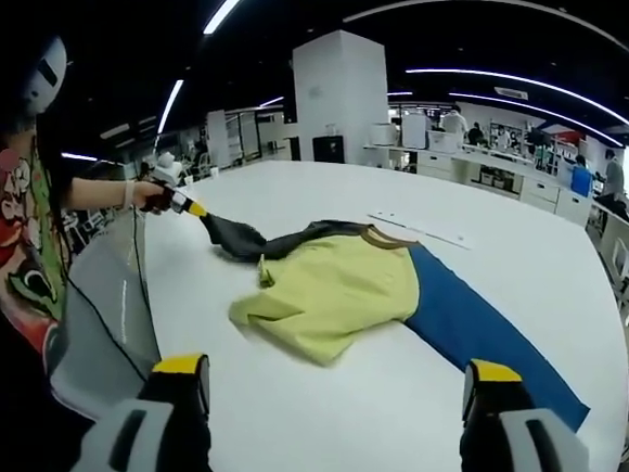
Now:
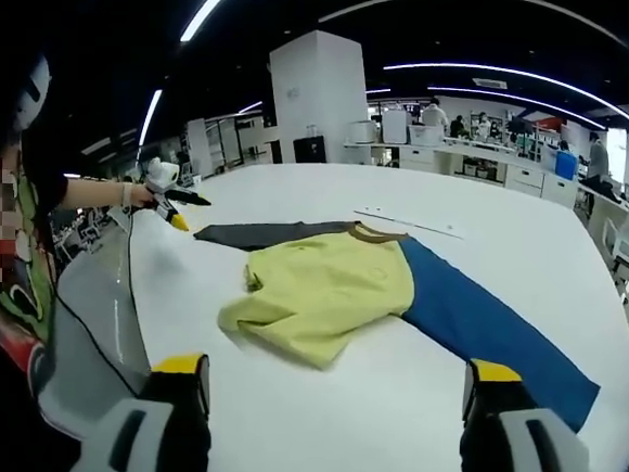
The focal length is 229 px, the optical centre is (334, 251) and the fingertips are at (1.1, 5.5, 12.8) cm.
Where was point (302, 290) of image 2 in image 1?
[311, 289]
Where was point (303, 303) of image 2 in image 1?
[311, 302]
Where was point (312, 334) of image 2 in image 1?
[318, 332]
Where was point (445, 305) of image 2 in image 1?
[447, 314]
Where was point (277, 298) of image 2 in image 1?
[287, 296]
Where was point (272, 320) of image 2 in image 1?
[281, 316]
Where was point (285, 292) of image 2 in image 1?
[295, 290]
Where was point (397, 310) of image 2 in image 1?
[401, 316]
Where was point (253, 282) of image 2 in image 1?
[265, 279]
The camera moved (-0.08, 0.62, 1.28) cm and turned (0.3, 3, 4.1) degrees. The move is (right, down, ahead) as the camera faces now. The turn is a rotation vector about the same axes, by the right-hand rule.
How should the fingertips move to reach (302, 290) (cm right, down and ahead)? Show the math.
In image 1: (311, 289)
Lens distortion: small
Without the rotation = (311, 289) rotated by (-0.3, -3, -4.1) degrees = (302, 292)
Parallax in y = 292 - 290 = 2 px, too small to triangulate
Estimated depth ≈ 32.5 cm
Right of the camera = (x - centre x) * depth / focal length = (302 - 334) * 32.5 / 229 = -4.5 cm
Down from the camera = (y - centre y) * depth / focal length = (290 - 251) * 32.5 / 229 = 5.5 cm
From the fingertips = (right, down, depth) - fingertips = (-4.5, 5.5, 32.5) - (1.1, 5.5, 12.8) = (-5.6, 0.0, 19.7) cm
Would the fingertips close on that exact spot? no
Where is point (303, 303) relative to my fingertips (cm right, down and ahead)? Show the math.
In image 1: (311, 302)
Lens distortion: small
Without the rotation = (311, 302) rotated by (-0.3, -3, -4.1) degrees = (303, 306)
Parallax in y = 306 - 303 = 3 px, too small to triangulate
Estimated depth ≈ 29.7 cm
Right of the camera ≈ -4.1 cm
Down from the camera ≈ 6.9 cm
From the fingertips = (right, down, depth) - fingertips = (-4.1, 6.9, 29.7) - (1.1, 5.5, 12.8) = (-5.2, 1.4, 16.9) cm
Would the fingertips close on that exact spot? no
